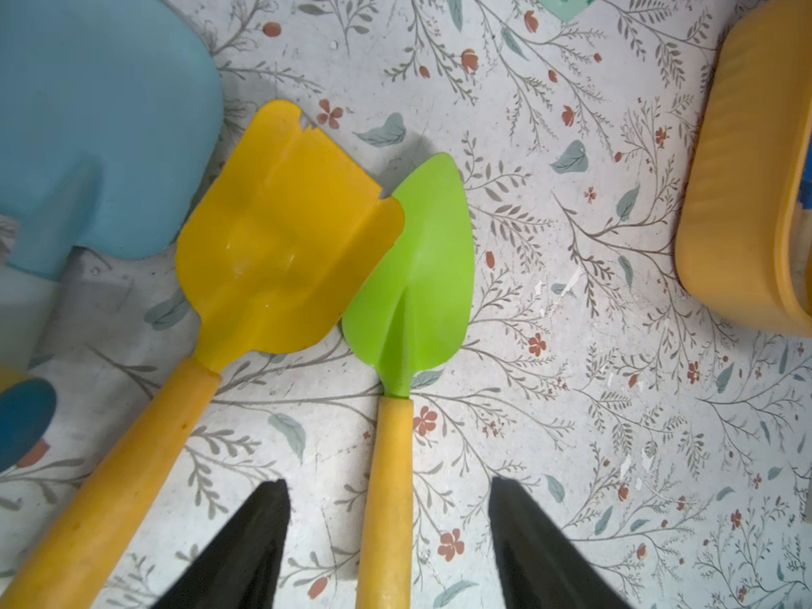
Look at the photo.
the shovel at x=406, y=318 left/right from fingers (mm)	12 to the right
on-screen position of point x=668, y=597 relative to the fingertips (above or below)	below
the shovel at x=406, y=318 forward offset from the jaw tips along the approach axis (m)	0.088
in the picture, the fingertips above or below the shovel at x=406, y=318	below
